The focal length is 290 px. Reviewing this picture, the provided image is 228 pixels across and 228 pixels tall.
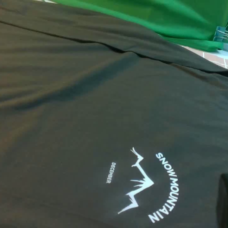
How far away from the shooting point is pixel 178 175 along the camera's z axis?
31.4cm

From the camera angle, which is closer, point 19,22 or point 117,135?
point 117,135

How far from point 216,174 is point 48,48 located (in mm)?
327

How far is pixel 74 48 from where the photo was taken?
50.7cm

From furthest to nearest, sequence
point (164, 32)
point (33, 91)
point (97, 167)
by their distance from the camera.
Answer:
1. point (164, 32)
2. point (33, 91)
3. point (97, 167)

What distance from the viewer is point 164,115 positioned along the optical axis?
40.1cm

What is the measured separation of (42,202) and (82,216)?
0.036m

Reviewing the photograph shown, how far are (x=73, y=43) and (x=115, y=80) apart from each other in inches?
4.91

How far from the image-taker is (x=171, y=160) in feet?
1.085

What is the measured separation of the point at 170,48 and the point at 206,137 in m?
0.273

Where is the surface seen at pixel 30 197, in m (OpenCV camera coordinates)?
(-0.072, 0.073, 0.262)

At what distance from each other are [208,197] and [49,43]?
1.167ft

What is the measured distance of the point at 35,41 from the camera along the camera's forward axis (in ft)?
1.629

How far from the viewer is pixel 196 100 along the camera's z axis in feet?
1.478

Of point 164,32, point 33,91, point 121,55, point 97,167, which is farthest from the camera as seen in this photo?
point 164,32

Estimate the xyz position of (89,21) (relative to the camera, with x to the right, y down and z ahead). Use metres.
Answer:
(-0.050, -0.191, 0.612)

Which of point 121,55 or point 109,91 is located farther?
point 121,55

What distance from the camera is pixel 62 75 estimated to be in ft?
1.411

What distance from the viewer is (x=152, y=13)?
630mm

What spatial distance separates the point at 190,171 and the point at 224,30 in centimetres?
41.5

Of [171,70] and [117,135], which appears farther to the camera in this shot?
[171,70]

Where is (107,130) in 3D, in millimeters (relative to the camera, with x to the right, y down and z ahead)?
(-8, 19, 353)

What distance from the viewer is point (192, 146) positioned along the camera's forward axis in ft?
1.176
